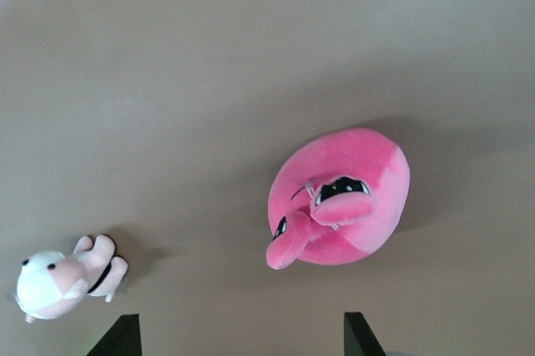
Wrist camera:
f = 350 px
* **shift to point the jaws at the pink toy seen at (341, 211) (centimeters):** right: 7.9; up: 2.6
* **approach-axis distance from the jaw tips to the pink toy seen at (341, 211) (centimeters):** 14.6
